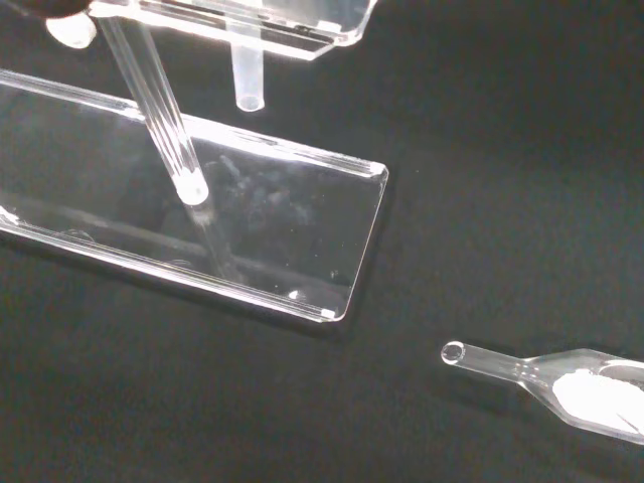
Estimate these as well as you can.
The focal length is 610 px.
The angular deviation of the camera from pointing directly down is 26°.
